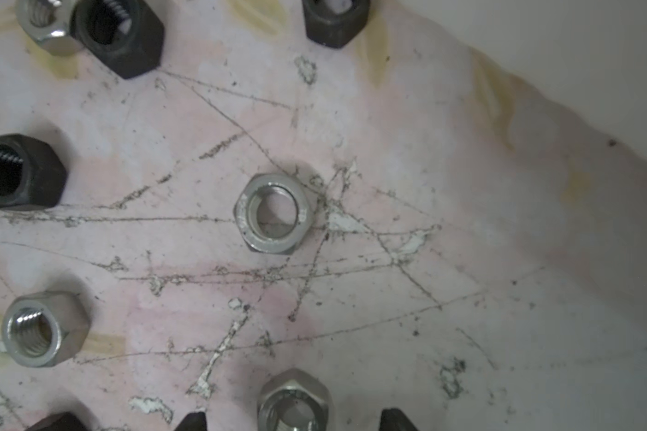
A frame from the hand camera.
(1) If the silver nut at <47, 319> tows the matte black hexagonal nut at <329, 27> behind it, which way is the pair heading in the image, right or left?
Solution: Left
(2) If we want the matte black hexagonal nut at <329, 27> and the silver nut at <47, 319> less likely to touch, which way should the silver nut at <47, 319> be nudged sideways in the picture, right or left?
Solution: Left
